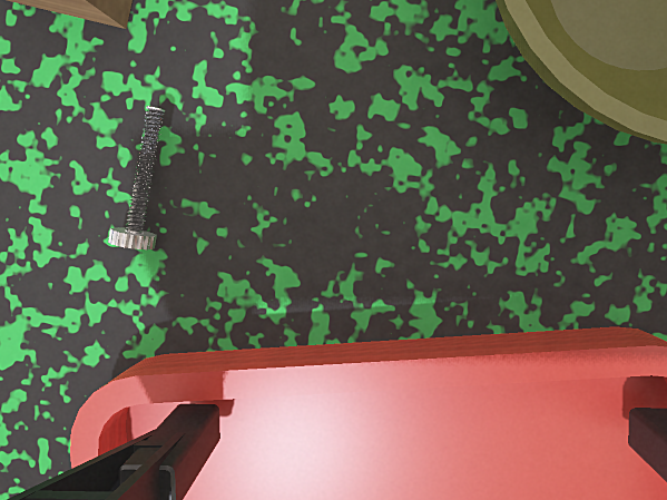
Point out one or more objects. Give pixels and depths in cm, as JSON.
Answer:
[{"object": "bowl", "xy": [635, 26], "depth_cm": 9.9}, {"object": "bolt", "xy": [141, 190], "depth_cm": 10.8}]

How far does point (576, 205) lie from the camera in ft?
0.352

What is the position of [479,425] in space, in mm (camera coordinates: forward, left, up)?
(111, -33, -39)

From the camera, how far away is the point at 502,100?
10.6cm

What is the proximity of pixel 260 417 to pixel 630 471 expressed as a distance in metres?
0.084

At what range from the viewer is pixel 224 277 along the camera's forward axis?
115 mm

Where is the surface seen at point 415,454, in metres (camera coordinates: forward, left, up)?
(0.112, -0.019, -0.046)

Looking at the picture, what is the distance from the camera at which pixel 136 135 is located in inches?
4.45

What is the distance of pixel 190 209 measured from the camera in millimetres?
114

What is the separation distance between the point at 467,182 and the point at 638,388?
0.059 m

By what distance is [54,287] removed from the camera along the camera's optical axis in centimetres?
11.8

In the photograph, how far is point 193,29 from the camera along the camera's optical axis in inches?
4.32

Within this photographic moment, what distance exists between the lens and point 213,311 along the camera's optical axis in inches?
4.56

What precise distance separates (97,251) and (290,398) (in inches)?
2.21

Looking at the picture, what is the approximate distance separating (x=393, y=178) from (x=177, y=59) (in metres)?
0.056
